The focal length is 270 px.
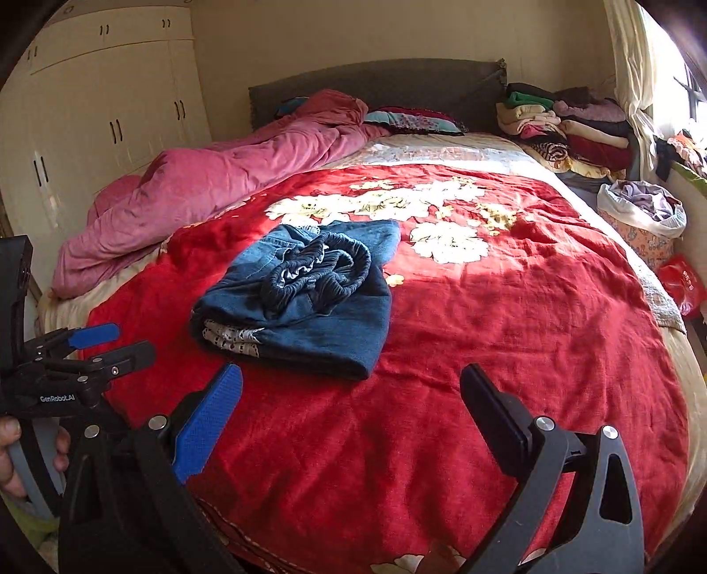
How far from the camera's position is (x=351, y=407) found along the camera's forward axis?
0.190 meters

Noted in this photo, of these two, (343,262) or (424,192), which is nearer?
(343,262)

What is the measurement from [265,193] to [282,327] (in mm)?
543

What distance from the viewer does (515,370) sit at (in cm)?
18.7

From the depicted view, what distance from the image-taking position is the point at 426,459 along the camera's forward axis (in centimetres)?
14.8

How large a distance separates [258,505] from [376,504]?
3.31 inches

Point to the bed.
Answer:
[680,367]

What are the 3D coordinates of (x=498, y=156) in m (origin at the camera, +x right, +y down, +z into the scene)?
(0.570, -0.520, 0.844)

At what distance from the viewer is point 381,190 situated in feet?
1.696

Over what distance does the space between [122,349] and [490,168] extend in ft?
2.967

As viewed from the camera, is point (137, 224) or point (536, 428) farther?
point (137, 224)

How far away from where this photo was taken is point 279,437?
177 millimetres

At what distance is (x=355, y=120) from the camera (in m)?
1.333

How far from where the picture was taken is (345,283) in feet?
0.843

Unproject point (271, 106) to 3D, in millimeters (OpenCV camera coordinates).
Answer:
(-686, -1600, 1889)

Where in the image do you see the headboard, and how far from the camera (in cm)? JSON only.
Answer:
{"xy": [376, 84], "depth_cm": 161.4}

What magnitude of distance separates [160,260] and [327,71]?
211.0cm

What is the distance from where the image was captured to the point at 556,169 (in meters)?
1.084
